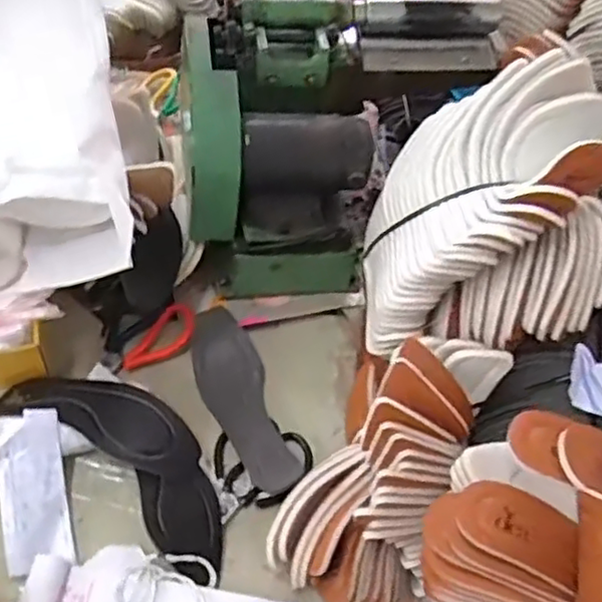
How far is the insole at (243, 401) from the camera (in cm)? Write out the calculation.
Edge pixels: (202, 312), (278, 495)
Real span ≈ 22.5 cm
Span in the image = √((278 - 202)² + (495 - 312)²) = 198 px
Focal length ≈ 660 px
Depth = focal length × real span / span in the image = 660 × 22.5 / 198 = 75.0 cm
